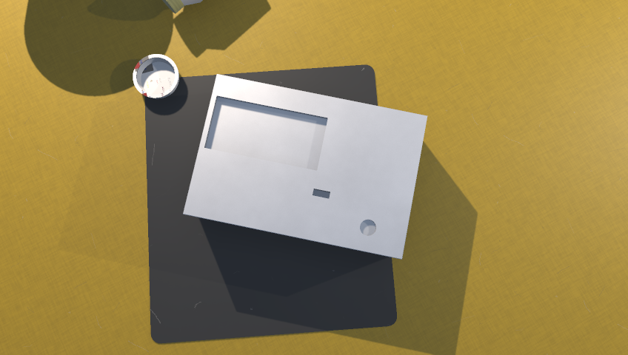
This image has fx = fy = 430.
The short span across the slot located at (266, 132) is 5.5 cm.
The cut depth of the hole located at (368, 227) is 0.3 cm.
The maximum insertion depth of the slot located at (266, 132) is 0.5 cm.
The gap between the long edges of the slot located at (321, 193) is 0.7 cm.
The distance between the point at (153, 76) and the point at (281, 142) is 18.0 cm.
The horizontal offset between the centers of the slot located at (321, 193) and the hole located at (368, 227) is 5.6 cm.
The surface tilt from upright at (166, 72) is 90 deg.
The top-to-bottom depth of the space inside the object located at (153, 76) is 0.9 cm.
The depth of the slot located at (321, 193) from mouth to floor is 1.1 cm.
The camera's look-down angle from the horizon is 83 deg.
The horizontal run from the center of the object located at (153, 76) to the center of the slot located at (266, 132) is 15.1 cm.
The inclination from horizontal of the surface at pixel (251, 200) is 0 deg.
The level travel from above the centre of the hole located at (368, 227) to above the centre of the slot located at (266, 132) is 13.8 cm.
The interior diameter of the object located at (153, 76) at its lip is 4.3 cm.
